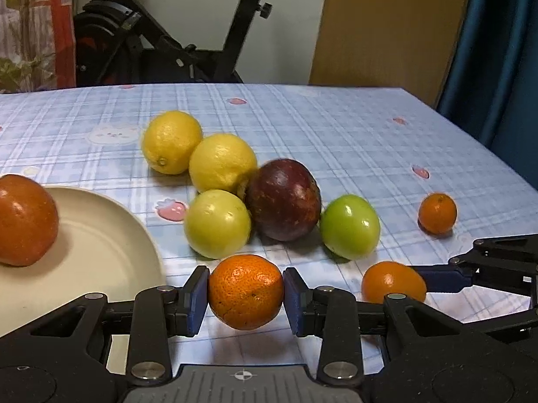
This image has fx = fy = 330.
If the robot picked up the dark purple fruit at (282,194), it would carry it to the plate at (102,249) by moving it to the left in the frame.
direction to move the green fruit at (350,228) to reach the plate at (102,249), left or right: left
